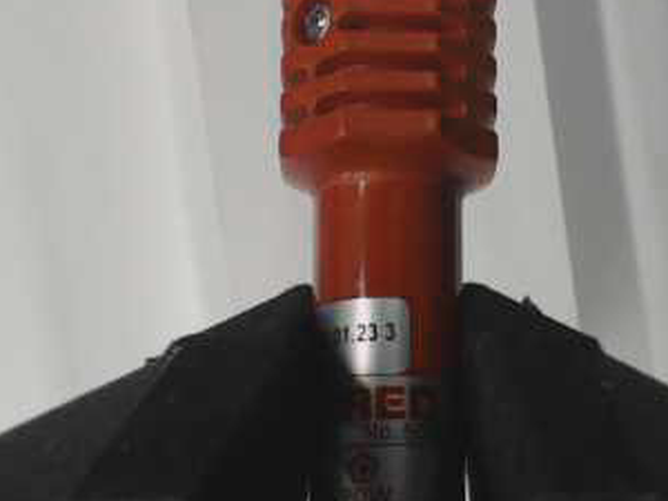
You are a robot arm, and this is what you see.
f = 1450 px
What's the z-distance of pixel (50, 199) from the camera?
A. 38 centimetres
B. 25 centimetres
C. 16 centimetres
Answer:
B.
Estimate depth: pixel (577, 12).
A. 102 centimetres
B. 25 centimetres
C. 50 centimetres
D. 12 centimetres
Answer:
B.
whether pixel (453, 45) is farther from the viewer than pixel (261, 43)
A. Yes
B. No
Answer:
B.
